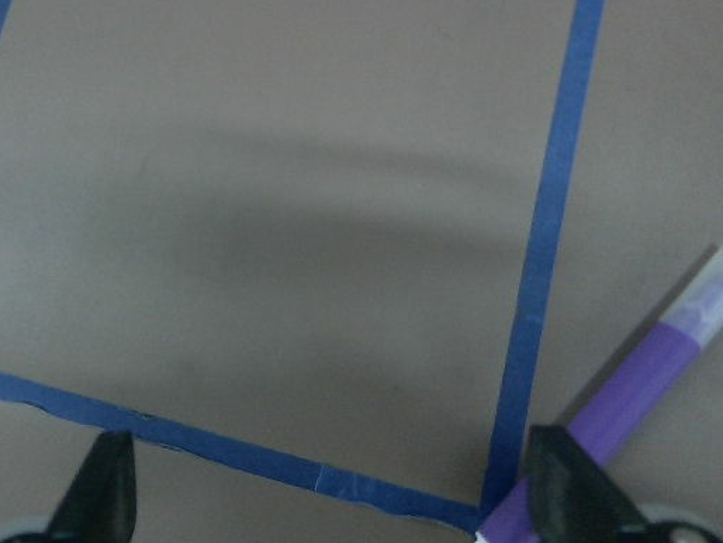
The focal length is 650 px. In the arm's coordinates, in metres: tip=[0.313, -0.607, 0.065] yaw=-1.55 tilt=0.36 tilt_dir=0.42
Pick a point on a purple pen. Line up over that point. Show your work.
Purple pen: at (687, 327)
Where the gripper would land: (345, 416)
Offset right in the image ≈ 0.111 m
Offset up in the image ≈ 0.028 m
Image right, in the arm's axes = (cos(yaw), sin(yaw)) = (cos(-1.55), sin(-1.55)) = (0.021, -1.000)
Image up, in the arm's axes = (-sin(yaw), cos(yaw)) = (1.000, 0.021)
Move = offset right × image right + offset up × image up = 0.111 × (0.021, -1.000) + 0.028 × (1.000, 0.021) = (0.030, -0.110) m
Goal = tip + move = (0.313, -0.607) + (0.030, -0.110) = (0.343, -0.717) m
Distance to move = √(0.030² + (-0.110)²) = 0.114 m
Lined up already (within 0.02 m)? 0.114 ≥ 0.02, so no
